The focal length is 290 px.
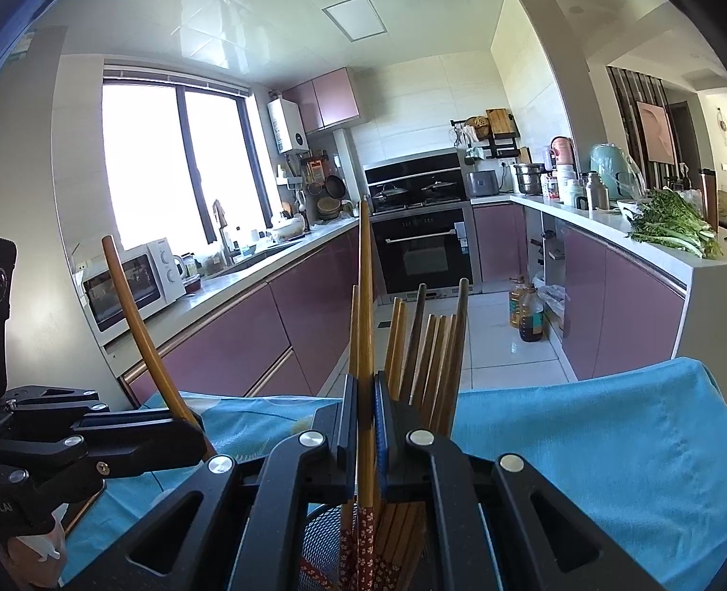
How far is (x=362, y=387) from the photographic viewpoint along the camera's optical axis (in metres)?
0.11

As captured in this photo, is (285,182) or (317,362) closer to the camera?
(317,362)

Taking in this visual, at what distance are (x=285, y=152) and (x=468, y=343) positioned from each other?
2.12 m

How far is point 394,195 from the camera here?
2.38 m

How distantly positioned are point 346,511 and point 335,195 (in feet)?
9.38

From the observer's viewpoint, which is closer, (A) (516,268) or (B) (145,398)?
(B) (145,398)

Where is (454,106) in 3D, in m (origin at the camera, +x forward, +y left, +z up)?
(2.244, -0.851, 1.801)

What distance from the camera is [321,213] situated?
272.3cm

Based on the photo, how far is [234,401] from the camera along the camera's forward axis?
1.283 ft

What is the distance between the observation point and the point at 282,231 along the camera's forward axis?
2071 millimetres

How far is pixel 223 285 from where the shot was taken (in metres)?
0.98

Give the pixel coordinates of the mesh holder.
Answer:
(323, 543)

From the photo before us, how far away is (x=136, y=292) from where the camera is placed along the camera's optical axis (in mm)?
751

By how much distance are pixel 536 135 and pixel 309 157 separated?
206.1 centimetres

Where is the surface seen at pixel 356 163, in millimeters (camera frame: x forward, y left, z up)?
(2692, 64, 1315)

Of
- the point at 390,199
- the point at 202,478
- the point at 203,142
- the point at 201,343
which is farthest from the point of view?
the point at 390,199

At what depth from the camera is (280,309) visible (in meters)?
1.23

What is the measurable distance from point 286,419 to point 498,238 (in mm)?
2190
